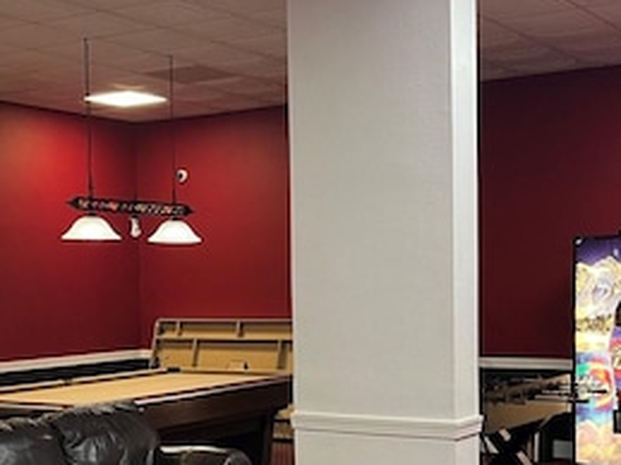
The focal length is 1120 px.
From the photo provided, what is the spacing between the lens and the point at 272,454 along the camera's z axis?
902cm

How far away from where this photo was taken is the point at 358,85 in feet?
17.9

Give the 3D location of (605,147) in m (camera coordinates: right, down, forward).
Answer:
(2.31, -0.65, 9.06)

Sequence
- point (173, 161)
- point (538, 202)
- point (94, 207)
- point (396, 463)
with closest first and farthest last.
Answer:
point (396, 463) < point (94, 207) < point (538, 202) < point (173, 161)

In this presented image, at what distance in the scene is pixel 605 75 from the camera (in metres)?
9.07

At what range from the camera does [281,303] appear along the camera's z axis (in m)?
10.5

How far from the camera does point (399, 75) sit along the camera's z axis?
17.6 feet

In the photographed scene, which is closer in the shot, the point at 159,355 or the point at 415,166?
the point at 415,166

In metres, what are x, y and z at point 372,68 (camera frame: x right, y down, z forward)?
(0.29, -0.77, 5.42)

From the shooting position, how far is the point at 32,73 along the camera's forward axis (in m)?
8.58

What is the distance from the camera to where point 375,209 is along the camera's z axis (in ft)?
17.7

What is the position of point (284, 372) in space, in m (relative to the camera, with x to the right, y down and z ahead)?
(-0.23, 1.22, 9.67)

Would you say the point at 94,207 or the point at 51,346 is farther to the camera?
the point at 51,346

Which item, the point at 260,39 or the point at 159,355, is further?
the point at 159,355

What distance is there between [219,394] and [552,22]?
3.28m

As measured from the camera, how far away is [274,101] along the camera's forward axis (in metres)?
10.3

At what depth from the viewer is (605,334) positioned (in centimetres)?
837

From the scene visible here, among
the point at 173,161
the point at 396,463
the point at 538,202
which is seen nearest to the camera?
the point at 396,463

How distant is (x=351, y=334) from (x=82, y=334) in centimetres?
567

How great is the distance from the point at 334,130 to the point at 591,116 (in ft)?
13.7

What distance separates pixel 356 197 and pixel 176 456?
172 centimetres

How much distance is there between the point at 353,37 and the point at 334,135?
0.47 metres

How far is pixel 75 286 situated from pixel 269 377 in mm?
2788
